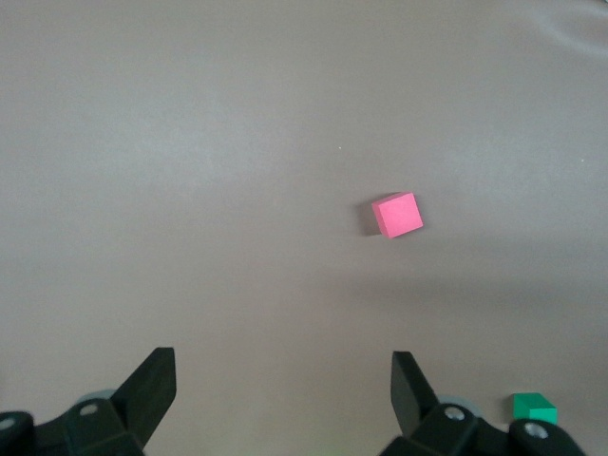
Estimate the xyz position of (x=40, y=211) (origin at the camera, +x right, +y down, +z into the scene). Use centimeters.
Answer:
(-47.6, -3.7, 65.2)

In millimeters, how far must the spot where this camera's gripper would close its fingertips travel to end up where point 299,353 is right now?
550

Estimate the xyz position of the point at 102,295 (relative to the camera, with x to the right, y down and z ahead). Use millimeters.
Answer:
(-376, 117, 672)

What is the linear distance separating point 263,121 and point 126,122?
0.237 meters

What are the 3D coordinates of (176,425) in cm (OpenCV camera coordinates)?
(-25.2, 37.2, 70.4)

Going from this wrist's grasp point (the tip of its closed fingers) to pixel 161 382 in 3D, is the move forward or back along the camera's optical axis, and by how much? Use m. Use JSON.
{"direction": "back", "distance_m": 0.027}

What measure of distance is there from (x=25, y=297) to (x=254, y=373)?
0.444m

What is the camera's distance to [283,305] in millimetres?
678

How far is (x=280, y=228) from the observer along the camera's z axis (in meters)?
0.660

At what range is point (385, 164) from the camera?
25.53 inches

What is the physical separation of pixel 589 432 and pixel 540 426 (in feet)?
2.820

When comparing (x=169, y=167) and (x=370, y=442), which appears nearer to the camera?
(x=169, y=167)

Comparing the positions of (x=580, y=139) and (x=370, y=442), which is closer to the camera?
(x=580, y=139)

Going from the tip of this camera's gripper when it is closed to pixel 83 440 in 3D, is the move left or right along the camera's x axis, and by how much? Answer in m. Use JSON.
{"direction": "left", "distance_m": 0.049}

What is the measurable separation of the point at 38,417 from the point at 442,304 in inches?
31.31

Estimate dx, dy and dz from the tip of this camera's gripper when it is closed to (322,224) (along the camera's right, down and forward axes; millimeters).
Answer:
(38, -76, 496)

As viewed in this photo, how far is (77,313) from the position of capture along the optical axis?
2.215 feet

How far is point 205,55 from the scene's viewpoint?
62.2 cm

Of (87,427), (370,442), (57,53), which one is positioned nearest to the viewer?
(87,427)

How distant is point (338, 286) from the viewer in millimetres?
674

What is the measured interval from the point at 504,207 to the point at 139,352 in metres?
0.725

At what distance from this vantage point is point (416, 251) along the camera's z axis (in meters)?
0.668

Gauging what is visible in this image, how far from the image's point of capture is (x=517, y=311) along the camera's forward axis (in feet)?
2.243

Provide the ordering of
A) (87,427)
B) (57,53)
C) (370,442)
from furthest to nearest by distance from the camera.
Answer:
(370,442) > (57,53) > (87,427)

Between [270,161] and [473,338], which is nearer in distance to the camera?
[270,161]

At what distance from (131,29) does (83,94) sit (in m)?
0.138

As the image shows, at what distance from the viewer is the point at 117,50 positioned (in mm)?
619
